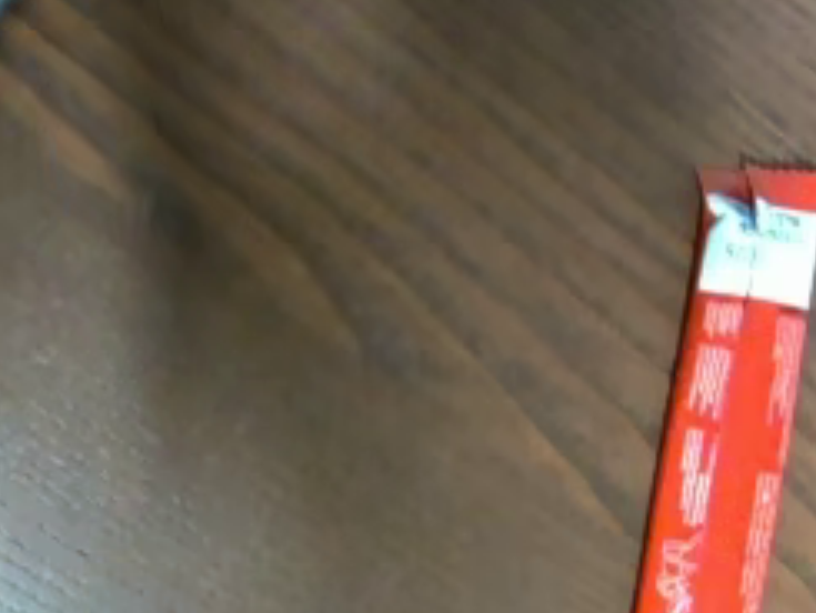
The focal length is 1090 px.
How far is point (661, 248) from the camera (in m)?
0.266
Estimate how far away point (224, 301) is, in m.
0.251
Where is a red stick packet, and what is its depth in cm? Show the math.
Pixel: (764, 201)
Opposite edges: (661, 474), (776, 493)
Size in the image = √((776 - 661)² + (493 - 474)²) = 117 px
Actual size ≈ 2.8 cm
Depth = focal length · actual size / size in the image = 1090 · 2.8 / 117 = 26.1 cm
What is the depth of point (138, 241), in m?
0.248
